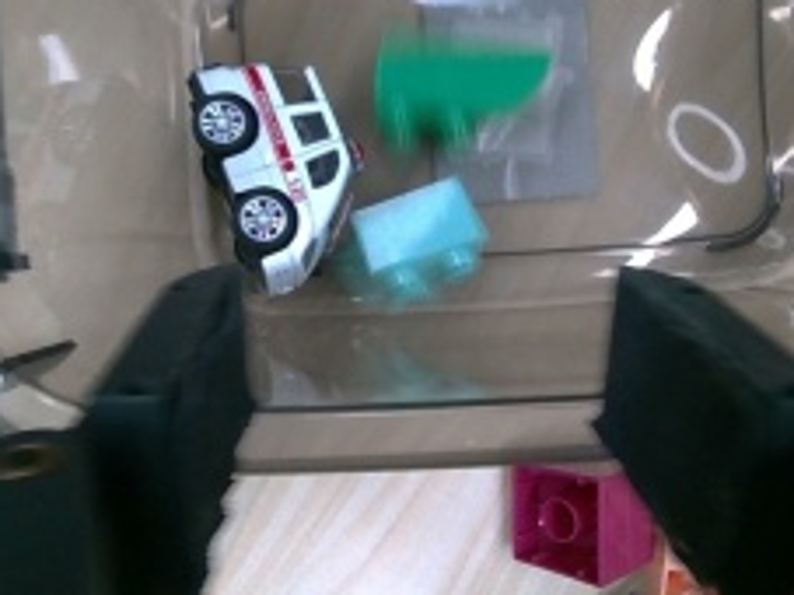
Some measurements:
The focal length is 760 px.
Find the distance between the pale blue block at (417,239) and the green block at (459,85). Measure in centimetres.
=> approx 4.9 cm
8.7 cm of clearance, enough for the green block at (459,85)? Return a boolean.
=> true
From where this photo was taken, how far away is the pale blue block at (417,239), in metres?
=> The pale blue block at (417,239) sits about 0.225 m away.
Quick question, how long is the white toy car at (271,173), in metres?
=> I make the white toy car at (271,173) about 0.058 m.
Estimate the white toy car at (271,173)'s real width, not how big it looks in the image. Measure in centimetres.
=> Looks like 3.8 cm.
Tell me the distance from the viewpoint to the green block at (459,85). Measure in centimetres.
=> It's roughly 23.0 cm from the lens.
